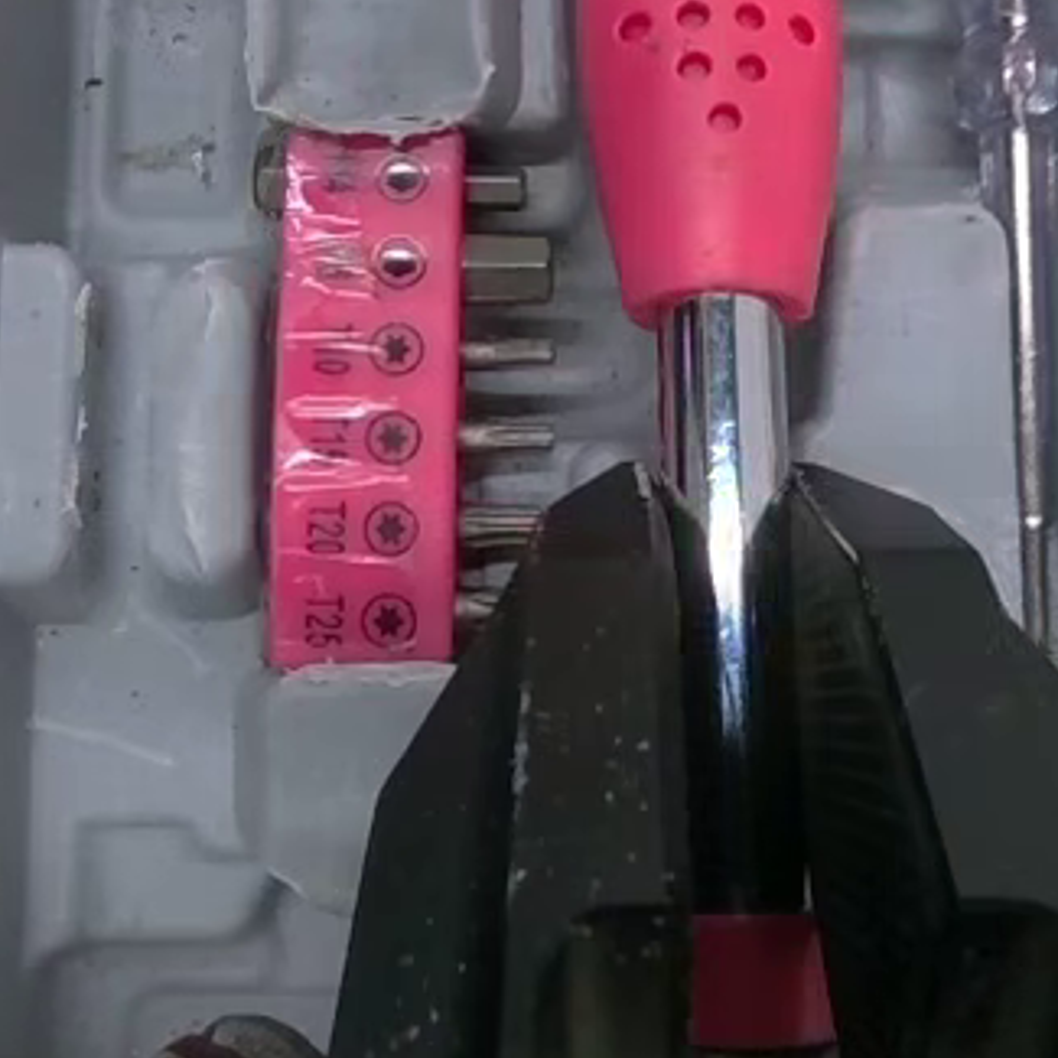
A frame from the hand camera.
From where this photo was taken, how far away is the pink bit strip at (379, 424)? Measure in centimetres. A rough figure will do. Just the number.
11

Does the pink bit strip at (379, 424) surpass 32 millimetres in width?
no

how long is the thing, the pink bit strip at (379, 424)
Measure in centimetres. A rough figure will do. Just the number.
5

